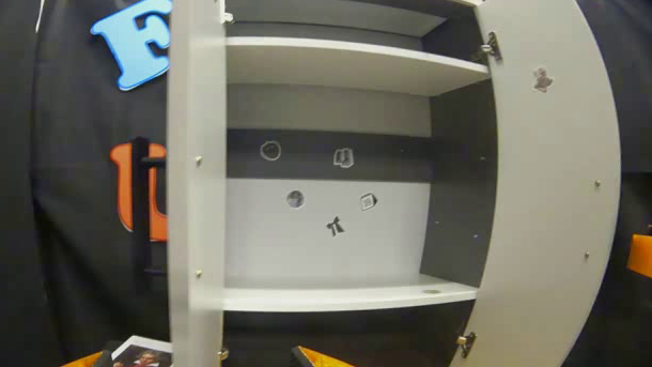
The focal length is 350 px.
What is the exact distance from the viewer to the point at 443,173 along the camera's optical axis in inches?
24.72

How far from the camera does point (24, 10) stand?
1.507 feet

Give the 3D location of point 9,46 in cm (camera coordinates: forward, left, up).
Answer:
(44.2, 63.2, 37.4)

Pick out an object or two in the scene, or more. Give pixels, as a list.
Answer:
- white shelves (347, 295)

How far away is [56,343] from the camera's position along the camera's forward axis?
52.9cm

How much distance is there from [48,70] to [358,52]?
673mm

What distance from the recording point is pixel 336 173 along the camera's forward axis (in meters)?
0.607

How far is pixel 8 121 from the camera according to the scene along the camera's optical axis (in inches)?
18.28

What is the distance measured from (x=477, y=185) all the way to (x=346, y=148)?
0.242 metres

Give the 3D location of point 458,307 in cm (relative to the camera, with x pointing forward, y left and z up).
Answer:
(52.4, -24.2, -22.4)

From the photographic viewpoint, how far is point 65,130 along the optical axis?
0.567 meters

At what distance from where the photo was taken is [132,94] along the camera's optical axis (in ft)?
2.041

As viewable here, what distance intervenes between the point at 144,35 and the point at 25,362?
917 mm

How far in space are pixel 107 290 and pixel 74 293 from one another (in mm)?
84

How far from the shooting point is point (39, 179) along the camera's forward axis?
0.543 meters
